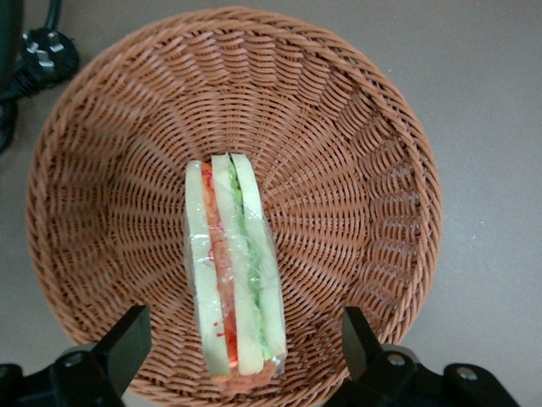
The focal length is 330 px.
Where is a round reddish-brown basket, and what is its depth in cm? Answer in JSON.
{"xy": [356, 170], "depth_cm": 26.6}
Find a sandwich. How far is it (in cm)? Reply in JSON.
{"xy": [233, 271], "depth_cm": 18.8}
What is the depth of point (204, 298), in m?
0.184
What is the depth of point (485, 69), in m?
0.267
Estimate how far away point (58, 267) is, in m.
0.243
